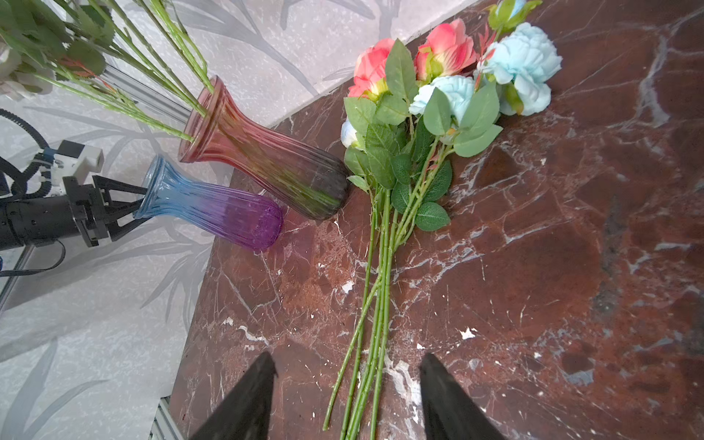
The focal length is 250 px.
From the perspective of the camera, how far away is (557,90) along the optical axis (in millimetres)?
240

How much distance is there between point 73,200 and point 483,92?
0.51m

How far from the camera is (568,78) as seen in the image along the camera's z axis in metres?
0.24

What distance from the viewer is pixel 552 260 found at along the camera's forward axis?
207 mm

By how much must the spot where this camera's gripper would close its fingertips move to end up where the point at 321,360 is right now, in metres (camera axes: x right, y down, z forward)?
(-0.029, 0.128, 0.246)

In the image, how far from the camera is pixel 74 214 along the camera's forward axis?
0.33 m

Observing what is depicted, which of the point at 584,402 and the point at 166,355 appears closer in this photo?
the point at 584,402

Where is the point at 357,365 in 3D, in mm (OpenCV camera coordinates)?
(18, 160, 295)

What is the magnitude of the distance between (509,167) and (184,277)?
0.82m

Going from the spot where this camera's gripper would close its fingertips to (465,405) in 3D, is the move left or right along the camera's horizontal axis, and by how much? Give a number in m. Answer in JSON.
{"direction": "right", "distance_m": 0.034}

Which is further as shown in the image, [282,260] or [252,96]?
[252,96]

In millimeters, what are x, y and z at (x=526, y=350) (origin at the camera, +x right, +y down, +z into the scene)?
(150, 98, 201)

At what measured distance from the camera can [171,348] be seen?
0.70m

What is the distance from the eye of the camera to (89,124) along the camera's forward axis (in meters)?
0.60

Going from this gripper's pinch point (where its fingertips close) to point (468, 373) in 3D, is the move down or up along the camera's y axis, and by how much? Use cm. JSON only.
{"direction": "down", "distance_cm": 7.8}

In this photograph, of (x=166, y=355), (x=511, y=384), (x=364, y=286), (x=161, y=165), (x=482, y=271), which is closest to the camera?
(x=511, y=384)

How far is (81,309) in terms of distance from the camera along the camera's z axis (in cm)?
57.8

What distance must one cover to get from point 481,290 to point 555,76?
211 millimetres

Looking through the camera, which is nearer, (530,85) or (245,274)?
(530,85)

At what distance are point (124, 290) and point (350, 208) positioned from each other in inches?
25.60

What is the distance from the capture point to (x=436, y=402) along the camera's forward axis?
0.07m

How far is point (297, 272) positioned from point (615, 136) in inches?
16.01

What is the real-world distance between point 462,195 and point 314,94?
0.45 meters

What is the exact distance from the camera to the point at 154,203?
1.190 feet

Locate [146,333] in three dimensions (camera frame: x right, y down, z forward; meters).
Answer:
(-0.524, 0.280, 0.662)

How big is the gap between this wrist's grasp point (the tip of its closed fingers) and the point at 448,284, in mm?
198

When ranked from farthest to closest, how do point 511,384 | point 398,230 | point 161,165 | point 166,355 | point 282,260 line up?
point 166,355 > point 282,260 > point 161,165 > point 398,230 > point 511,384
